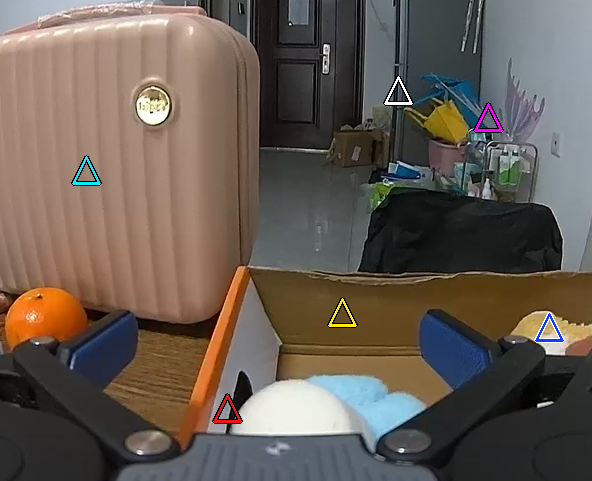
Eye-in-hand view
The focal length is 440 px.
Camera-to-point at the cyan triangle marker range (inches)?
11.3 inches
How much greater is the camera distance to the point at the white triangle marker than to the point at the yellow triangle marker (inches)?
93.1 inches
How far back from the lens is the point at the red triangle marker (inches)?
7.9 inches
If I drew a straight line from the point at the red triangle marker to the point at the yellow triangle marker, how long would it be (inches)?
5.1 inches
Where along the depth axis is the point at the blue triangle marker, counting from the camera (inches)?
9.5 inches
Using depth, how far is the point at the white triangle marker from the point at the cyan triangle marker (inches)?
105.3 inches
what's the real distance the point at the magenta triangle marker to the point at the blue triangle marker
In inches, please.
84.3 inches
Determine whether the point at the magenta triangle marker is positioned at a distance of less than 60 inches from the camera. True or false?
False
